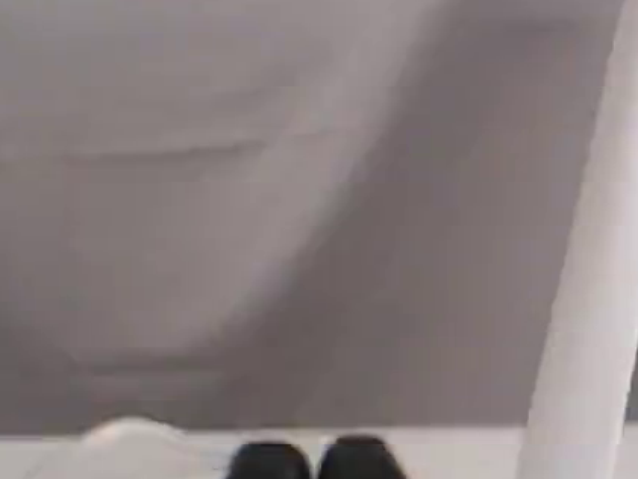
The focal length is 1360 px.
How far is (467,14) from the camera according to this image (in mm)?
1456

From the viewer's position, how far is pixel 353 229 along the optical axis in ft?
4.970

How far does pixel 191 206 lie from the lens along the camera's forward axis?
5.028ft

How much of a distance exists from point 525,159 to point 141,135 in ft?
1.394

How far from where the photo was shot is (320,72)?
1487 millimetres

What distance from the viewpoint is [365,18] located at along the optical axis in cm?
147.0

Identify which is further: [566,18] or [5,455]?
[566,18]

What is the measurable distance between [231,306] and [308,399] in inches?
5.45

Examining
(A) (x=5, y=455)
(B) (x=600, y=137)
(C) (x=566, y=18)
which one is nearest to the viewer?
(B) (x=600, y=137)

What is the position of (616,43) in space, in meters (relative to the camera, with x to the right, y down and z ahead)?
(0.088, -0.058, 0.406)

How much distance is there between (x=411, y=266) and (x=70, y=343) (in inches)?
16.01

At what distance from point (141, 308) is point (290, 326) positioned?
173mm

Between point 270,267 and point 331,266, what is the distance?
69mm

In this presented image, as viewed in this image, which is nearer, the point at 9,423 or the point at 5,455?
the point at 5,455

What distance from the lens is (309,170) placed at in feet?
4.950

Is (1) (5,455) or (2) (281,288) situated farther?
(2) (281,288)

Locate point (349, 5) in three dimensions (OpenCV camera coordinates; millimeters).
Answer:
(33, -253, 1470)

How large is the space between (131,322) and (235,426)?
0.171m

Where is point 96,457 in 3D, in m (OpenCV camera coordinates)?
(-0.115, 0.112, 0.705)

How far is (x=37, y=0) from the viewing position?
1.504 m

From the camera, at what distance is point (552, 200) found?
4.856 ft

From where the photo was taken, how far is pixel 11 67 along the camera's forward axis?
152.0 centimetres

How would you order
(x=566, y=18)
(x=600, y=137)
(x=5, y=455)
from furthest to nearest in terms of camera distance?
(x=566, y=18) → (x=5, y=455) → (x=600, y=137)
